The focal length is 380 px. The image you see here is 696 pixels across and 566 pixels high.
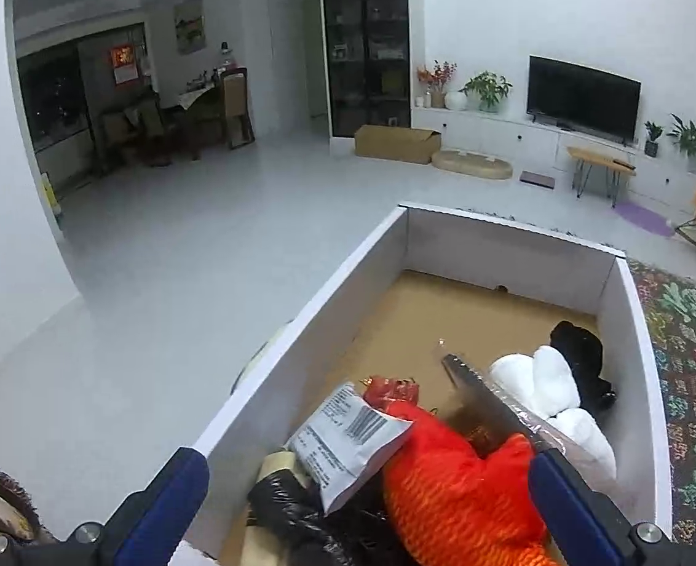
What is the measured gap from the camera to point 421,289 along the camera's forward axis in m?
0.513

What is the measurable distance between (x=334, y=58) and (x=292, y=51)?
1069mm

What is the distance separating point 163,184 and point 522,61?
308.7 centimetres

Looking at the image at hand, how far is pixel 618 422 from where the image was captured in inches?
10.30

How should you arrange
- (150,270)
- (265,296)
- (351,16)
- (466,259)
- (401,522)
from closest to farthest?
(401,522)
(466,259)
(265,296)
(150,270)
(351,16)

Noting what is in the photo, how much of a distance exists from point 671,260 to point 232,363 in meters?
2.284

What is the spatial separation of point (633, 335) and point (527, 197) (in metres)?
2.210

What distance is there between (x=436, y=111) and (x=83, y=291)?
275.9 cm

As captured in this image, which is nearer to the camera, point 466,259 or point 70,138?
point 466,259

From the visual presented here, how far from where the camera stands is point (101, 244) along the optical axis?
6.952ft

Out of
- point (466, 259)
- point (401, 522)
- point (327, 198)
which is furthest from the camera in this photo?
point (327, 198)

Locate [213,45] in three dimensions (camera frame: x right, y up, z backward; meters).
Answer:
(-1.495, 2.709, -3.446)

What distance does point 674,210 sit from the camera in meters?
2.010

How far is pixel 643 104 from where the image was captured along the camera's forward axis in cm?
192.8

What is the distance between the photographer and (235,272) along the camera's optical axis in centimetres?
164.5

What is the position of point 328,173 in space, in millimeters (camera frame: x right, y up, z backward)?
(-149, 806, -2695)

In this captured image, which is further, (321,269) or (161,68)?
(161,68)

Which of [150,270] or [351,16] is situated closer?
[150,270]

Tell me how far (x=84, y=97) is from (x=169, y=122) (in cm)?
151.5

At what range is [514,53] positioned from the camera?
232.8cm

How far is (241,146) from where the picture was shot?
3769 mm

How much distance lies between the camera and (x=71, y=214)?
2.816 meters

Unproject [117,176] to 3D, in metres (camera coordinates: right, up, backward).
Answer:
(-2.579, 1.287, -3.593)
